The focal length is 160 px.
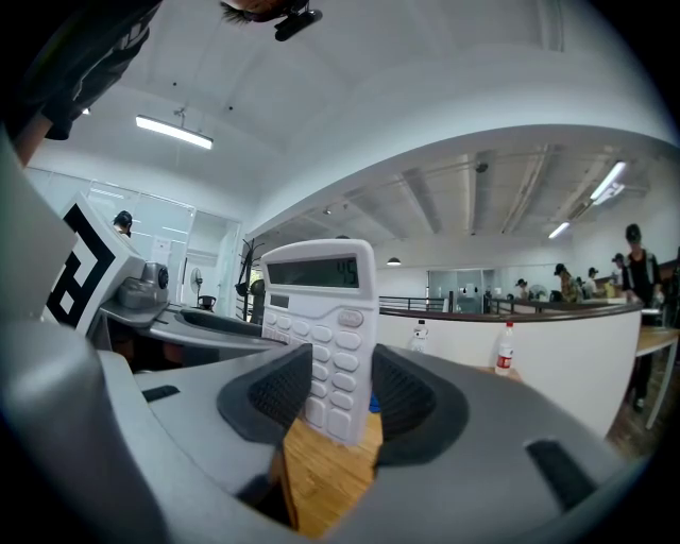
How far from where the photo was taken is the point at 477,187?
264.5 cm

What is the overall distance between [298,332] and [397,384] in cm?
8.1

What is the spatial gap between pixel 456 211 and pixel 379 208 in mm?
2171

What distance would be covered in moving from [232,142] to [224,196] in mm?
1015

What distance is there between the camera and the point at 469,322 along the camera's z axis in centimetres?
59.9

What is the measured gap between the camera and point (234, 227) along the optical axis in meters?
3.106

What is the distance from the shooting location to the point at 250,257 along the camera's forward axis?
6.558 ft

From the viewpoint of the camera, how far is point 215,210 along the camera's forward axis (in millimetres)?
2497

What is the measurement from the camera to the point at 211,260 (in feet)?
13.411

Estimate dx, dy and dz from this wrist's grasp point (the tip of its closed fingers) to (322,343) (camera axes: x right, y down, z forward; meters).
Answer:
(-0.007, 0.002, 0.004)

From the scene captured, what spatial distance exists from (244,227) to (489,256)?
21.751 feet

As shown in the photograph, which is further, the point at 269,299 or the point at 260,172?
the point at 260,172

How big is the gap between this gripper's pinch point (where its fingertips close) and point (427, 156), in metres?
1.389

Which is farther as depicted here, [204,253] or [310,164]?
[204,253]

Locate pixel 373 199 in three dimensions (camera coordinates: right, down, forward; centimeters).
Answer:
(79.2, -174.2, 378.9)

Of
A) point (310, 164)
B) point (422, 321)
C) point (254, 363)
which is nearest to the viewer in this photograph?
point (254, 363)

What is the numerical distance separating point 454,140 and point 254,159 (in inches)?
126.87

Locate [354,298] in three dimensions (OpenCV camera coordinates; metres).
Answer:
(0.009, 0.020, 0.108)

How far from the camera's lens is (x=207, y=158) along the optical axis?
220.1 cm

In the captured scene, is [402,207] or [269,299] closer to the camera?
[269,299]

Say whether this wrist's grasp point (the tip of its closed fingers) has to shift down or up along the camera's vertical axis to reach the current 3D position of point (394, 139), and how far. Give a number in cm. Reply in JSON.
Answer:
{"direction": "up", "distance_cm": 108.9}

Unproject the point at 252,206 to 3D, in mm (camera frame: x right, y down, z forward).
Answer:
(-1873, -1300, 2979)

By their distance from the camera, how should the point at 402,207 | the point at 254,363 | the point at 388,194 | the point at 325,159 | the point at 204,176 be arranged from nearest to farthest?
1. the point at 254,363
2. the point at 325,159
3. the point at 204,176
4. the point at 388,194
5. the point at 402,207

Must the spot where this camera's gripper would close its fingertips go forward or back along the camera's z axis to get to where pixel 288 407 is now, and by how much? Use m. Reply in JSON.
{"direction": "back", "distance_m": 0.028}

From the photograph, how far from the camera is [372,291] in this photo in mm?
105

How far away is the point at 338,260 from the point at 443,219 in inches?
209.78

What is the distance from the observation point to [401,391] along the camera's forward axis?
0.239 ft
